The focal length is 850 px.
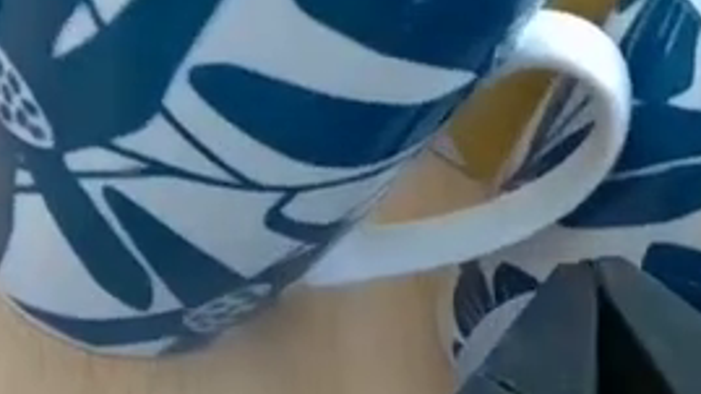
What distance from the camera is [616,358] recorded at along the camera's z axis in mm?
83

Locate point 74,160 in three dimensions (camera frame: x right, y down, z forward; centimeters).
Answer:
(-4.1, -0.6, 13.7)

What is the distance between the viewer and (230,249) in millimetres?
149

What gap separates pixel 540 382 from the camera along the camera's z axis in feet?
0.233

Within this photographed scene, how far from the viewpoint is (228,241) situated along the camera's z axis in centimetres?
14.7

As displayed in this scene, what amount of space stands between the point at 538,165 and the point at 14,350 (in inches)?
4.18

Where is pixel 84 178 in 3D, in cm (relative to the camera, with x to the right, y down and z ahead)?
(-4.0, -0.3, 13.9)

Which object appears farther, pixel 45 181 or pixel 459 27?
pixel 45 181

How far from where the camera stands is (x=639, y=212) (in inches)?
6.21

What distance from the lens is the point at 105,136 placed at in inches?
5.17

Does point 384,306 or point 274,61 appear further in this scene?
point 384,306

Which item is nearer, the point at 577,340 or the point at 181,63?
the point at 577,340

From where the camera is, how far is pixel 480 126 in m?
0.266

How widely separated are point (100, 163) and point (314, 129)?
0.033 meters

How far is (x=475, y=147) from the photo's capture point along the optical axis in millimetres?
271

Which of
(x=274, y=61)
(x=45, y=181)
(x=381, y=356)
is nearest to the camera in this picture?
(x=274, y=61)

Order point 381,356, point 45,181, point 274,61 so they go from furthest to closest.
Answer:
point 381,356 > point 45,181 > point 274,61

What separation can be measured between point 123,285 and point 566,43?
8.8 cm

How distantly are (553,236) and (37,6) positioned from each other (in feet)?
0.344

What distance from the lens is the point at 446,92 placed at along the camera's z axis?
0.130 meters

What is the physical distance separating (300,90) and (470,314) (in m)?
0.102

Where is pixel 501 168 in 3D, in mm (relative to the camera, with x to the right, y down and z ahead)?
(50, -9, 273)

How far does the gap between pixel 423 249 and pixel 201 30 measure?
7.8 centimetres
